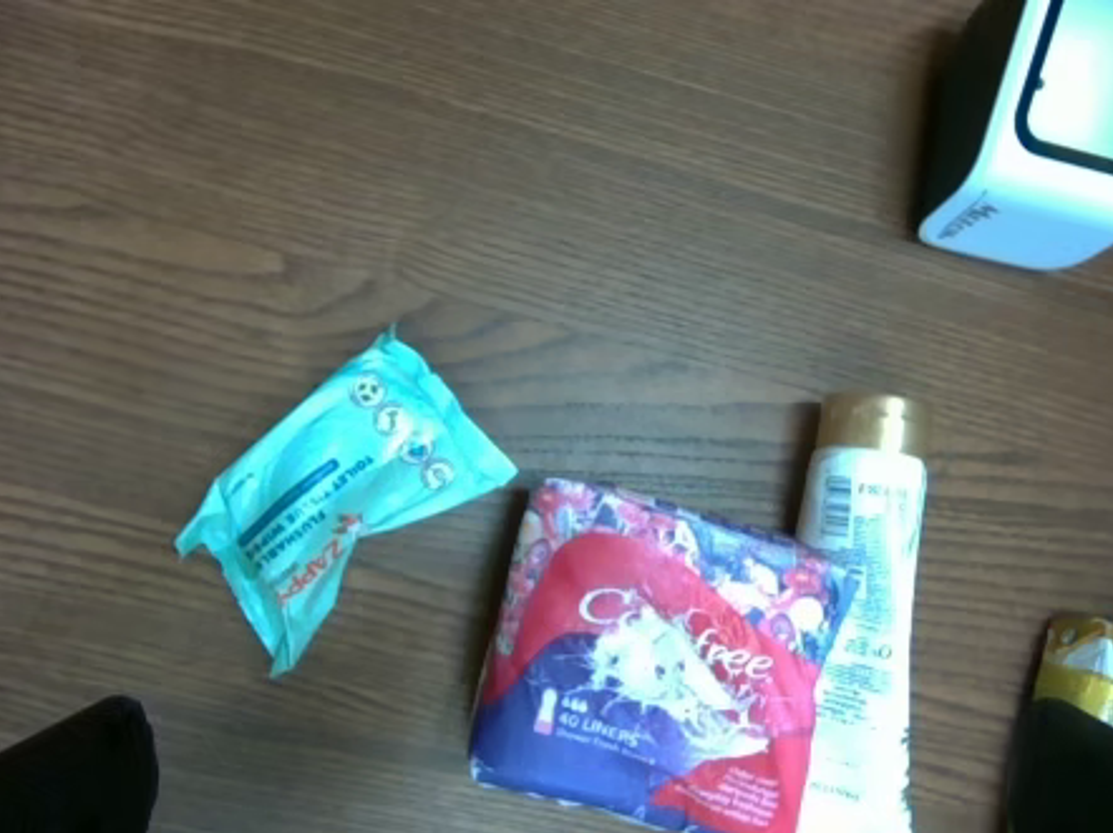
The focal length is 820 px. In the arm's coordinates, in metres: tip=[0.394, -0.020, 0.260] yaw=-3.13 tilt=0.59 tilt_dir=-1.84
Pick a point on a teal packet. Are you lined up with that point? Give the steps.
Teal packet: at (376, 456)
Where the gripper would land: (449, 596)
Error right in the image: about -0.031 m
Error up in the image: about 0.057 m
Image right, in the arm's axes = (cos(yaw), sin(yaw)) = (cos(-3.13), sin(-3.13)) = (-1.000, -0.012)
Image up, in the arm's axes = (-sin(yaw), cos(yaw)) = (0.012, -1.000)
Move = error right * image right + error up * image up = -0.031 * (-1.000, -0.012) + 0.057 * (0.012, -1.000) = (0.032, -0.057) m
New position = tip + move = (0.394, -0.020) + (0.032, -0.057) = (0.426, -0.077) m
Length of the move = sqrt(0.032^2 + (-0.057)^2) = 0.065 m
Lined up (within 0.02 m)? 0.065 >= 0.02, so no
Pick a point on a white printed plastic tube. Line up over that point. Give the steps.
White printed plastic tube: at (870, 474)
Where the gripper would land: (449, 596)
Error right in the image: about 0.170 m
Error up in the image: about 0.054 m
Image right, in the arm's axes = (cos(yaw), sin(yaw)) = (cos(-3.13), sin(-3.13)) = (-1.000, -0.012)
Image up, in the arm's axes = (-sin(yaw), cos(yaw)) = (0.012, -1.000)
Move = error right * image right + error up * image up = 0.170 * (-1.000, -0.012) + 0.054 * (0.012, -1.000) = (-0.169, -0.056) m
New position = tip + move = (0.394, -0.020) + (-0.169, -0.056) = (0.225, -0.076) m
Length of the move = sqrt((-0.169)^2 + (-0.056)^2) = 0.178 m
Lined up already (within 0.02 m)? 0.178 >= 0.02, so no
